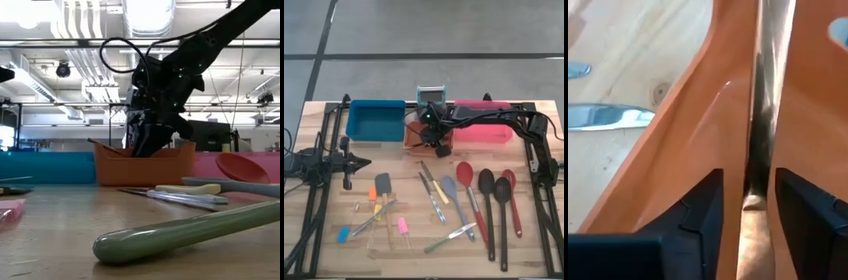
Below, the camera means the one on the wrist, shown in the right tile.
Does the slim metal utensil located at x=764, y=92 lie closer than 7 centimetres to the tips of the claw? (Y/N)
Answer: Y.
